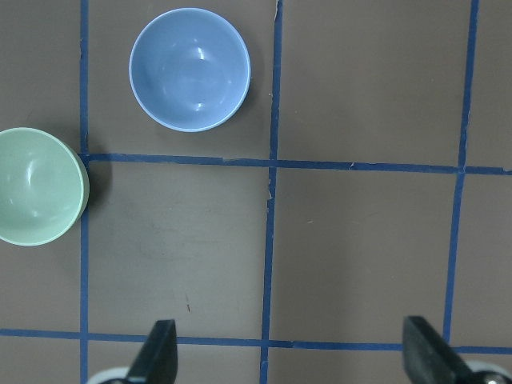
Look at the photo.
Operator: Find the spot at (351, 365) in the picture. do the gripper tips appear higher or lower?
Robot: Higher.
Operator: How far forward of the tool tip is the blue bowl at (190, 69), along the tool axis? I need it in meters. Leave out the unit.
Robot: 0.317
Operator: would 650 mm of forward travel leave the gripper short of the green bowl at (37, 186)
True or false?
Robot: False.
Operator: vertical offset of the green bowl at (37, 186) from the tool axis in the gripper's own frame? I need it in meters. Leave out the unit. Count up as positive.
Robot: 0.032
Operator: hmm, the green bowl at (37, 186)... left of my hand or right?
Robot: left
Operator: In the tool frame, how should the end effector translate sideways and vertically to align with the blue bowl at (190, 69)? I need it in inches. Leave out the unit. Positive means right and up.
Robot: [-3.9, 6.9]
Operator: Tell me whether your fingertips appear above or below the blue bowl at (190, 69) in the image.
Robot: Below.
